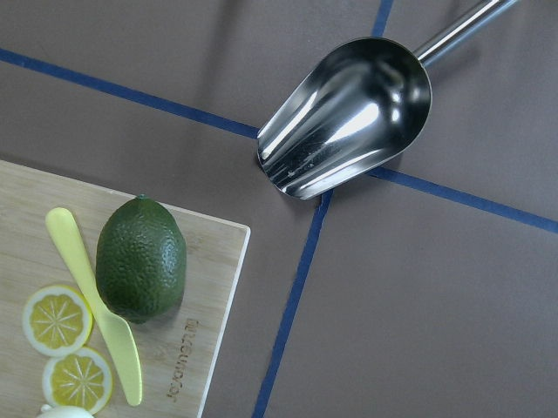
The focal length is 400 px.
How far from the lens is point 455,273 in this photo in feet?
1.178

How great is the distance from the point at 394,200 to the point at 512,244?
0.113 metres

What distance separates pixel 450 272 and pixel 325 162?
0.150m

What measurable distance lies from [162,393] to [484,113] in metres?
0.371

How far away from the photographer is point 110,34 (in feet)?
1.163

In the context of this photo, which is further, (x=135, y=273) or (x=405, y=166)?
(x=405, y=166)

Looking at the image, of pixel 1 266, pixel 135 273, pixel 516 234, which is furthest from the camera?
pixel 516 234

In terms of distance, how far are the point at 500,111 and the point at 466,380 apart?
0.799 feet

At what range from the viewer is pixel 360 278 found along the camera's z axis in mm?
357

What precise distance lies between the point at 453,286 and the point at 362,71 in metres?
0.204

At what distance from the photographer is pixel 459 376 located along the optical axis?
358 mm

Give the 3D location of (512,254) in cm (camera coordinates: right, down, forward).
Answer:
(20.8, 4.2, 36.0)

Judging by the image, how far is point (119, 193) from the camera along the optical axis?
0.341 meters

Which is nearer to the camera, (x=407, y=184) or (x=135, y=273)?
(x=135, y=273)

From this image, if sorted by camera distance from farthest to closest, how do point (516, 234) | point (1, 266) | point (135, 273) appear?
point (516, 234), point (1, 266), point (135, 273)

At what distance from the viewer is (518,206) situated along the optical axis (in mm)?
360

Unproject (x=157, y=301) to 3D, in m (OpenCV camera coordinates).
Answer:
(-0.087, 0.067, 0.287)

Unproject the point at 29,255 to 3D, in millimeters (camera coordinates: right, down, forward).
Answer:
(-209, 40, 335)

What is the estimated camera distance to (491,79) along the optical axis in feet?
1.183

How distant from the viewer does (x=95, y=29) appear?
0.354 m

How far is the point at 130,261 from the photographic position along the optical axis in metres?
0.278

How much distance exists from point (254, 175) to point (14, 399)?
0.276 meters
